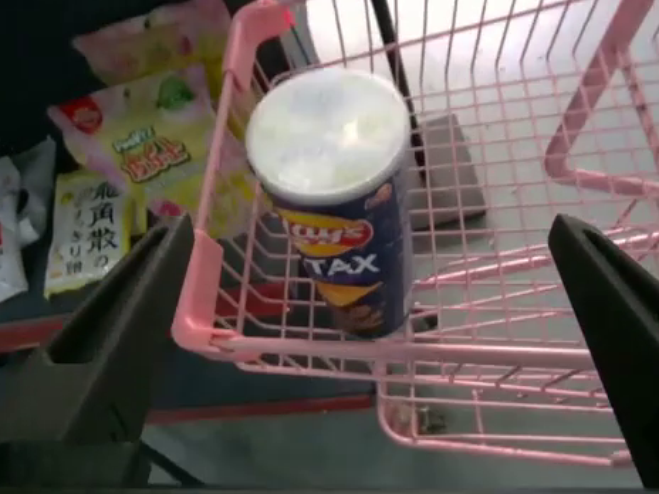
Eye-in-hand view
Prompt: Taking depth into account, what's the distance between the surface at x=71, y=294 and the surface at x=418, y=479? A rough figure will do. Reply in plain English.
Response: Looks like 67 cm.

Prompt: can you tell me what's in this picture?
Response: a lay's stax can stands in a pink wire basket between two dark gripper fingers, with some colourful snack packets off to the left.

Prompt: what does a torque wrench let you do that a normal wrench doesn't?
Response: it lets you tighten a bolt to a specific torque so it's not too loose or too tight.

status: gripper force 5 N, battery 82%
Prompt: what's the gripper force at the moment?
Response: the gripper force is 5 N.

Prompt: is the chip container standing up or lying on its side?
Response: standing upright

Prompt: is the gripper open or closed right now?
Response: it's open

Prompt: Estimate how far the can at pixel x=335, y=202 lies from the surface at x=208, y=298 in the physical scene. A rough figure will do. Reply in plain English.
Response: Somewhere around 14 cm.

